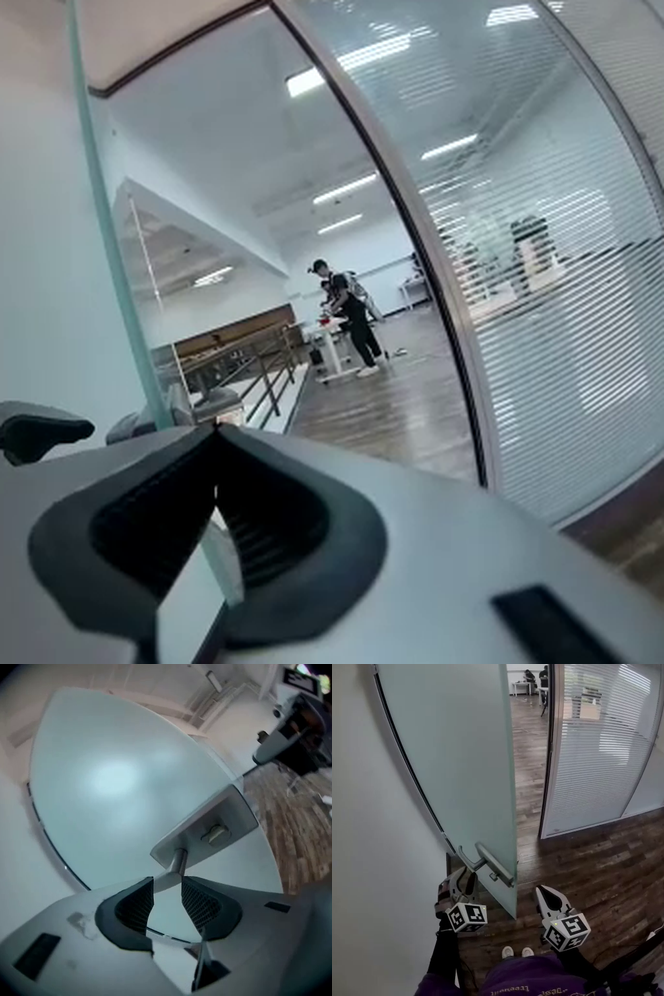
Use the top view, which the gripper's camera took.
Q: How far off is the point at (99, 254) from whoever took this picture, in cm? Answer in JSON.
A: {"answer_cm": 72.8}
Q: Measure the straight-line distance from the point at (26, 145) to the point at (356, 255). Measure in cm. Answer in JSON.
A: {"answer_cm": 299.5}
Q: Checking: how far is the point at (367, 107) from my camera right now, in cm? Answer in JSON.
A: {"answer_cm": 81.9}
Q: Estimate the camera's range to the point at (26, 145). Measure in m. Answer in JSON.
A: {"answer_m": 0.424}
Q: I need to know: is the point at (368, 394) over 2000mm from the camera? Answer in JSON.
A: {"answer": true}
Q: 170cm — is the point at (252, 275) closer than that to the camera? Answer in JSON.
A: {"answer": false}
